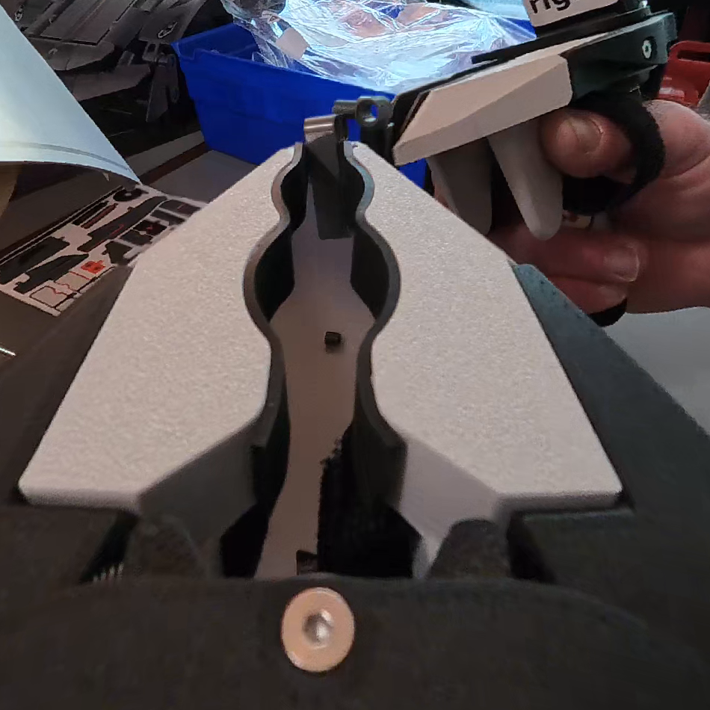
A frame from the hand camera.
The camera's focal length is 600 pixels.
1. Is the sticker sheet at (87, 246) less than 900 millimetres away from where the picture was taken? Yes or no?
yes
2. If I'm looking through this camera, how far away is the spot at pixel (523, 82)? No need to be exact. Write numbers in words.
one hundred sixty-two millimetres
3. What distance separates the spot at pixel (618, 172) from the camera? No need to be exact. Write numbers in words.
one hundred ninety-five millimetres
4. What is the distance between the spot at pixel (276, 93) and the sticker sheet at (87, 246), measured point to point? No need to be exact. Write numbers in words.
one hundred eighty-two millimetres
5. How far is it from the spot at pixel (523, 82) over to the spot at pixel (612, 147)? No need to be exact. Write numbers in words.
forty-one millimetres
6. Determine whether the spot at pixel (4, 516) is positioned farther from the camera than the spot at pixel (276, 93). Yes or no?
no
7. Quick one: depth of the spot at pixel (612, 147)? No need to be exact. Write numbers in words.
one hundred eighty-four millimetres
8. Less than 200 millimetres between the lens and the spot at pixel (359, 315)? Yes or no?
no
